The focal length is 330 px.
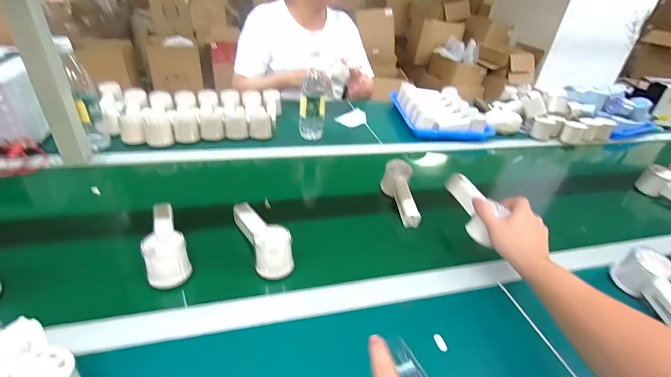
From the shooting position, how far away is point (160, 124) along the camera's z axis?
777 mm

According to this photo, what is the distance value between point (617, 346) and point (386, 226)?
0.405 metres

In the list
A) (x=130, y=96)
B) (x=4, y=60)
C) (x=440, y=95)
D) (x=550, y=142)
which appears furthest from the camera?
(x=440, y=95)

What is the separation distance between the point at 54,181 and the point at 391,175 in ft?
2.465

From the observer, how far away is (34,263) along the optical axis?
666mm

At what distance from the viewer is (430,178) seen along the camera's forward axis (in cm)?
113.9

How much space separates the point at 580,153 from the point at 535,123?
209 mm

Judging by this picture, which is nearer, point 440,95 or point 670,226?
point 670,226

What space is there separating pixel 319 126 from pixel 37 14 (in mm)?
585

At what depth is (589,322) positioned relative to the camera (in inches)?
13.35

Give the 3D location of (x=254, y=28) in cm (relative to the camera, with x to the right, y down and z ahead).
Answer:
(-28.8, -56.8, 116.4)

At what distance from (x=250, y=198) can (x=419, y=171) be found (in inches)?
22.88

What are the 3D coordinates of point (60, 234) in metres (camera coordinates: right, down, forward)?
(-0.616, 0.103, 0.735)

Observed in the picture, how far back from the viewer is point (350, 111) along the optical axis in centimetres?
110.3

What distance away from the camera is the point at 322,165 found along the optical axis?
974 millimetres

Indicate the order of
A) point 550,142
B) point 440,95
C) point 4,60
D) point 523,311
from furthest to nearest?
point 440,95
point 550,142
point 4,60
point 523,311

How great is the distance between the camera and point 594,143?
1.083 metres

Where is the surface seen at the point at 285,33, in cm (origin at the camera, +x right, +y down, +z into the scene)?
(-17.6, -54.7, 115.7)

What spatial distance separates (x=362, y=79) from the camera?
1015 mm

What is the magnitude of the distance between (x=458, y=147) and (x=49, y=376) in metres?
0.971

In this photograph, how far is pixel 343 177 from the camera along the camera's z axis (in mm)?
1000

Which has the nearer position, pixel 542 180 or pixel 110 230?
pixel 110 230

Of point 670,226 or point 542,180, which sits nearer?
point 670,226
